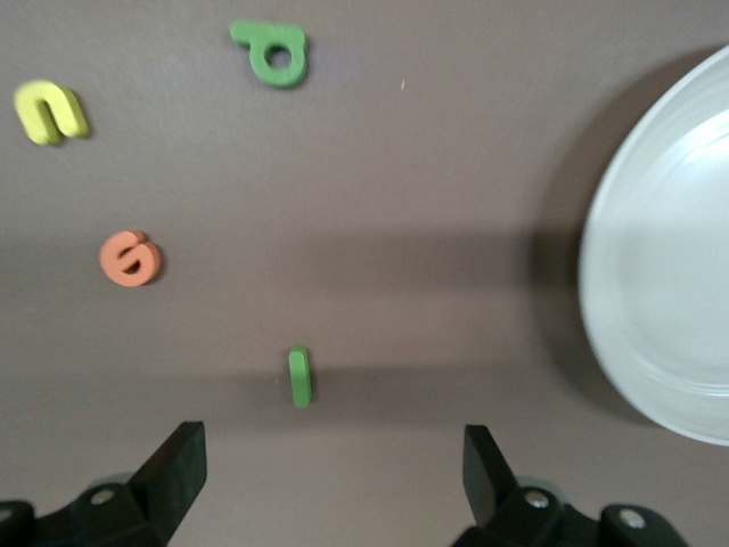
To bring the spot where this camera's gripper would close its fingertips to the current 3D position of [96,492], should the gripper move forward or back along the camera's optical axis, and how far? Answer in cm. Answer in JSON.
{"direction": "back", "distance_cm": 5.8}

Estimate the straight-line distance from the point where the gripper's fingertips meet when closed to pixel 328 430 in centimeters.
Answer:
8.3

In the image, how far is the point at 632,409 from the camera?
0.241 m

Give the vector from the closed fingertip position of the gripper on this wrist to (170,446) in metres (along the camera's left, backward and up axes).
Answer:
(0.048, 0.034, 0.009)

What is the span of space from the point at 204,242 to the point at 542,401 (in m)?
0.197

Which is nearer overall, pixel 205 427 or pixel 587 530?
pixel 587 530

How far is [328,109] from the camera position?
0.204 meters

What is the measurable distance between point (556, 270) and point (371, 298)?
9.4cm

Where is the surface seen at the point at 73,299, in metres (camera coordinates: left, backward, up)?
(0.150, -0.223, -0.012)

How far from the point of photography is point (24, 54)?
19.6cm

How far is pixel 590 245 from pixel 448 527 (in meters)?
0.180

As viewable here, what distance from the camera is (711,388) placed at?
0.755ft

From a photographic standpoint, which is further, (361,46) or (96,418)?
(96,418)

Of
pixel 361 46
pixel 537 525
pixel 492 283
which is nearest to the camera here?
pixel 537 525

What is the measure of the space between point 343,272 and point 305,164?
0.056 m

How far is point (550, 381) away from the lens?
0.776 feet

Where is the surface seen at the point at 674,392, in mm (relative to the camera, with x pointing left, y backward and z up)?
(-160, -227, -61)

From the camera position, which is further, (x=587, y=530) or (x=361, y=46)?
(x=361, y=46)

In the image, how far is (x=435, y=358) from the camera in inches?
9.17

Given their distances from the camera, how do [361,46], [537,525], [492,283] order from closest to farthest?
[537,525]
[361,46]
[492,283]

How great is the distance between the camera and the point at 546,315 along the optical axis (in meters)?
0.228

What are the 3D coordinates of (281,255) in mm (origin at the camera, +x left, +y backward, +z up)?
(42, -219, 10)

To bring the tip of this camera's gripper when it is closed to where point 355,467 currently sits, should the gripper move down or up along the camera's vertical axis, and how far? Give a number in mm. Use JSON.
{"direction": "down", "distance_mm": 49}

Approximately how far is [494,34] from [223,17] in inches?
4.79

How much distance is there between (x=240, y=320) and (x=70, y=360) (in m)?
0.094

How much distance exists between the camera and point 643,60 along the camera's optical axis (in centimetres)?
20.0

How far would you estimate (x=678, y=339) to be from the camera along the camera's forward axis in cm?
22.7
